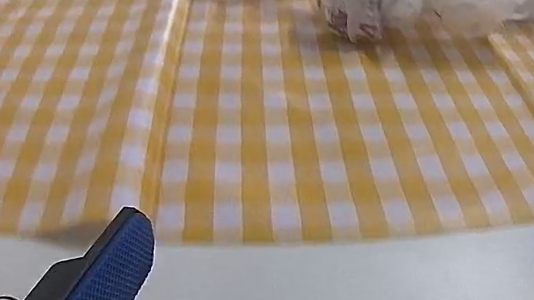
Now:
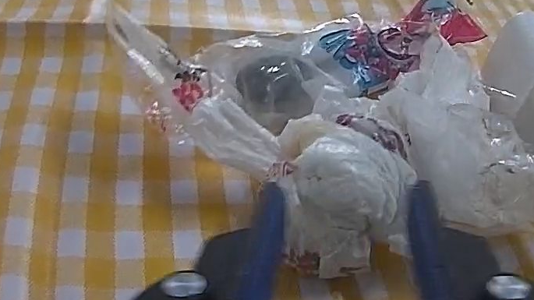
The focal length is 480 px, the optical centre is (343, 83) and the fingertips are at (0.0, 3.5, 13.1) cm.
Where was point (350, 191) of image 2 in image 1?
out of view
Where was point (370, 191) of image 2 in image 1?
out of view
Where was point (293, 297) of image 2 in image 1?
[332, 49]
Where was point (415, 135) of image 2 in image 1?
out of view
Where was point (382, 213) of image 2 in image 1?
out of view
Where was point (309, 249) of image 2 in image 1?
[340, 9]
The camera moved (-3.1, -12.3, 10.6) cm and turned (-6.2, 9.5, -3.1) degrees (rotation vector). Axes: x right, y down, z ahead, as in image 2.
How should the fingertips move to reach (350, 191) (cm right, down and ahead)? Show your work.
In image 1: out of view, so can't triangulate
Depth by eye: about 13.9 cm
Right of the camera = (x - centre x) * depth / focal length = (350 - 343) * 13.9 / 480 = 0.2 cm
Down from the camera = (y - centre y) * depth / focal length = (191 - 83) * 13.9 / 480 = 3.1 cm
Offset = (right, down, depth) - fingertips = (0.2, 3.1, 13.9) - (0.0, 3.5, 13.1) = (0.2, -0.4, 0.8) cm
Between the fingers? maybe
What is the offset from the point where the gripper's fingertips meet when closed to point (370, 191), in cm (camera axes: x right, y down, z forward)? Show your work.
In image 1: out of view, so can't triangulate
Depth by eye: about 13.9 cm
Right of the camera = (x - centre x) * depth / focal length = (370 - 343) * 13.9 / 480 = 0.8 cm
Down from the camera = (y - centre y) * depth / focal length = (191 - 83) * 13.9 / 480 = 3.1 cm
Offset = (right, down, depth) - fingertips = (0.8, 3.1, 13.9) - (0.0, 3.5, 13.1) = (0.8, -0.4, 0.8) cm
Between the fingers? maybe
